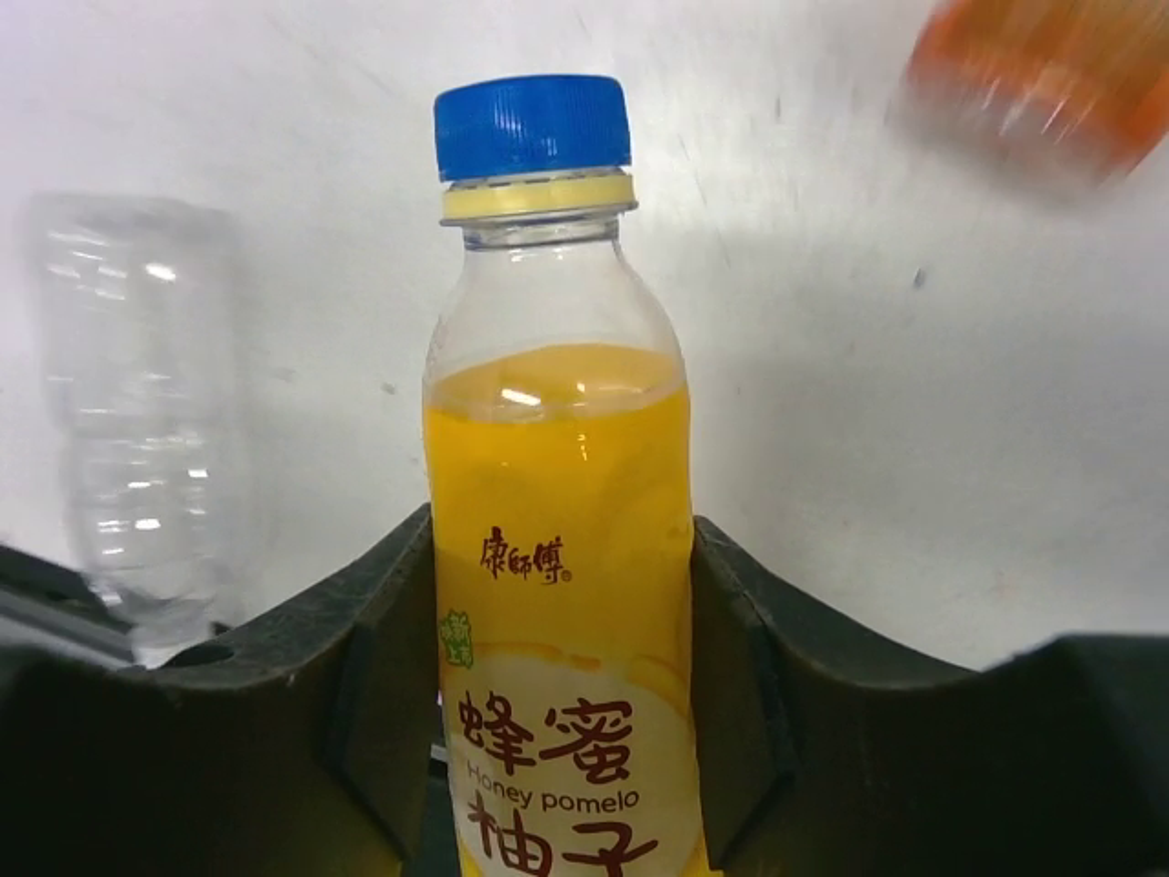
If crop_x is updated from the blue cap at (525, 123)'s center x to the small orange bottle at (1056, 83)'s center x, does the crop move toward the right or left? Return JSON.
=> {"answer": "right"}
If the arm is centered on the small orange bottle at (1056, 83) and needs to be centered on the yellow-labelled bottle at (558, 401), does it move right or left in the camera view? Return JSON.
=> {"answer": "left"}
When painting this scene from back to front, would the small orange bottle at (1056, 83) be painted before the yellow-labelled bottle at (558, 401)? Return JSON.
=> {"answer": "yes"}
